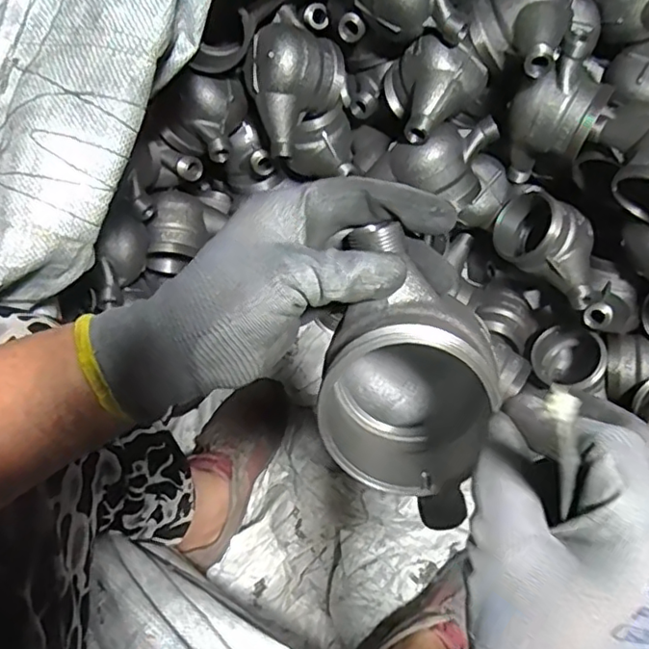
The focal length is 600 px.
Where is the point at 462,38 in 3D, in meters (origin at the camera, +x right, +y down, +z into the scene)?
(0.130, -0.269, 0.566)

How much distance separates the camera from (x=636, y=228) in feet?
1.885

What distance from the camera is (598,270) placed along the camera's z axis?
644 mm

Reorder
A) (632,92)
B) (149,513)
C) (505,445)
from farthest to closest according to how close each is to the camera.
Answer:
(632,92), (149,513), (505,445)

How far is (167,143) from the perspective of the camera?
673 mm

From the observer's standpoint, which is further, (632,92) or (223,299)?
(632,92)

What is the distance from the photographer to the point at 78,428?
262 millimetres

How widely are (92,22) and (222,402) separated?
0.476 meters

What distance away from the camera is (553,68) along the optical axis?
1.864 ft

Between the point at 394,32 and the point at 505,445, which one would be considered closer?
the point at 505,445

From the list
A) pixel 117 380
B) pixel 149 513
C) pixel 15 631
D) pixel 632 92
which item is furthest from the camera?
pixel 632 92

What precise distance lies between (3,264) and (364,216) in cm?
23.1

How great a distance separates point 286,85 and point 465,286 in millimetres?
319

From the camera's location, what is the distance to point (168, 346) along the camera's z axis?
0.251 metres

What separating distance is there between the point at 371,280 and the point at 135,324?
10.1cm

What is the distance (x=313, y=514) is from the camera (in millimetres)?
685

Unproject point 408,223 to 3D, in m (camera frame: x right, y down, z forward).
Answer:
(0.038, -0.045, 0.269)

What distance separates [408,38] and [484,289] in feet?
1.024

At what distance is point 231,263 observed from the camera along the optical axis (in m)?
0.252

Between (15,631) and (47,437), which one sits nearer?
(47,437)

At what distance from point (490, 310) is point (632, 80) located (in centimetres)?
28.5

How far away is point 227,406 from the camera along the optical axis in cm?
74.9

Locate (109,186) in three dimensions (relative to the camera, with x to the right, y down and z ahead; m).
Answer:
(-0.138, -0.088, 0.385)
